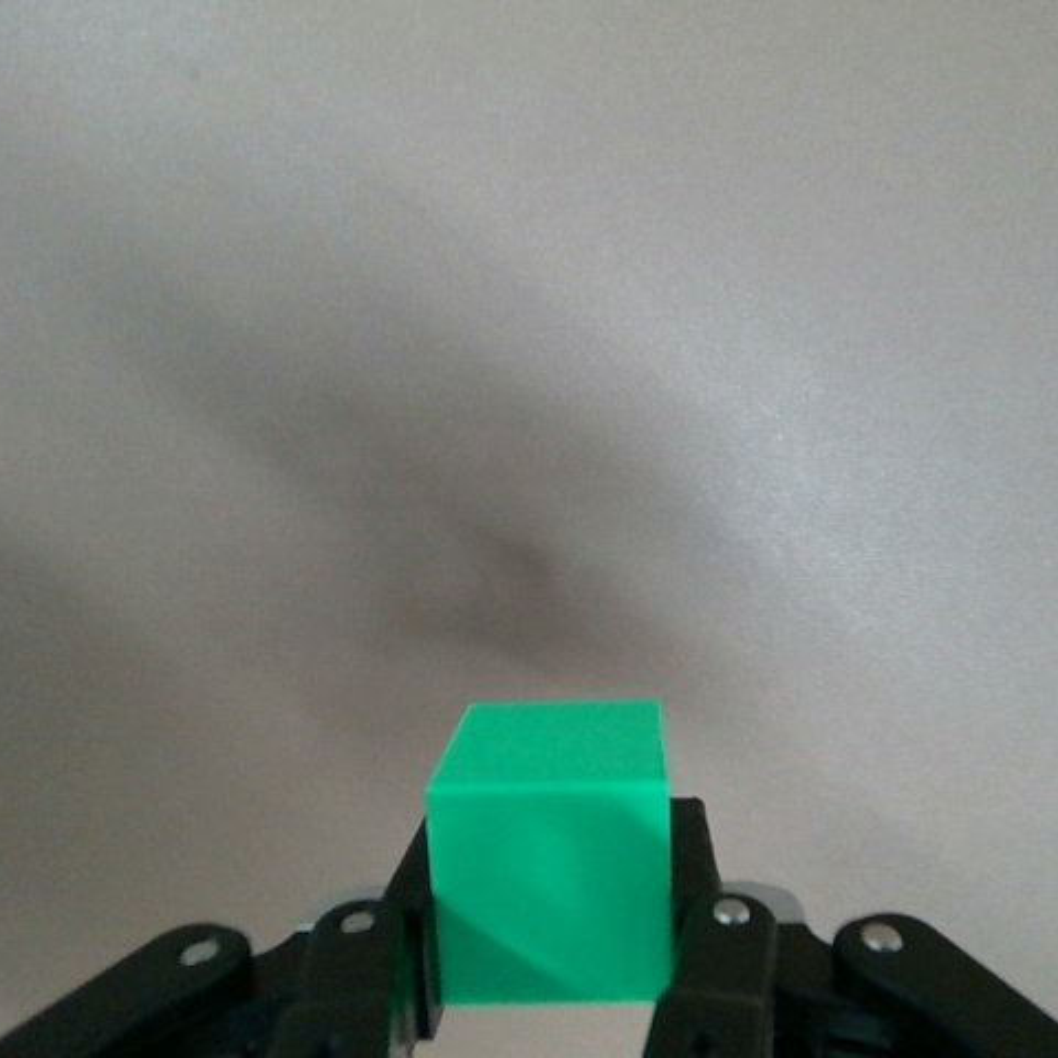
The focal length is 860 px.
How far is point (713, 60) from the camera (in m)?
0.239
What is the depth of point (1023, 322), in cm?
24.6
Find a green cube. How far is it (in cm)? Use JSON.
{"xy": [545, 794], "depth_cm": 12.4}
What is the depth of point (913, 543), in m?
0.255
